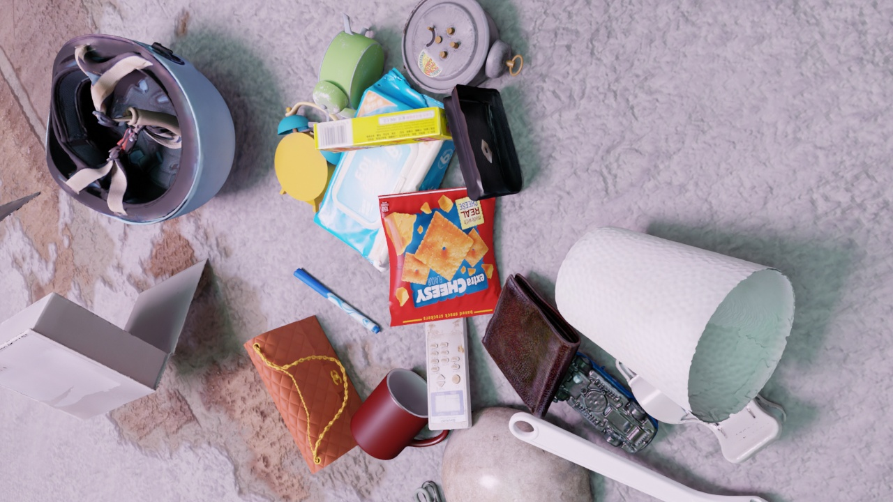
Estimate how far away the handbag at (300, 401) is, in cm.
79.0
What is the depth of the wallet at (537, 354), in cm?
66.6
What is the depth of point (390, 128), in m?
0.653
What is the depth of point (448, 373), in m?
0.724
